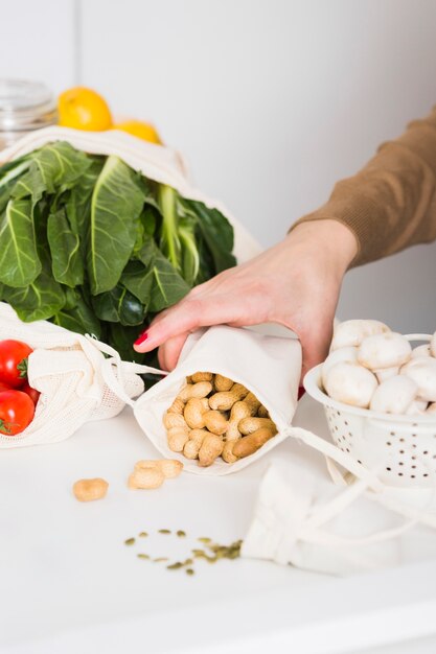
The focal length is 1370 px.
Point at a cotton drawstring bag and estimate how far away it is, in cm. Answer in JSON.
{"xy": [231, 363], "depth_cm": 126.9}
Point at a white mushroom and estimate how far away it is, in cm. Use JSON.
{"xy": [356, 332], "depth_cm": 122.7}
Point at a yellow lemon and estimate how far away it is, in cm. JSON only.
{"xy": [84, 110], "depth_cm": 194.4}
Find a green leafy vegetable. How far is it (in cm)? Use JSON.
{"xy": [112, 224], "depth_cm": 145.6}
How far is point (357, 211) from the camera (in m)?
1.52
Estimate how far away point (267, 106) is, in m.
2.51
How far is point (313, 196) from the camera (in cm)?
253.6
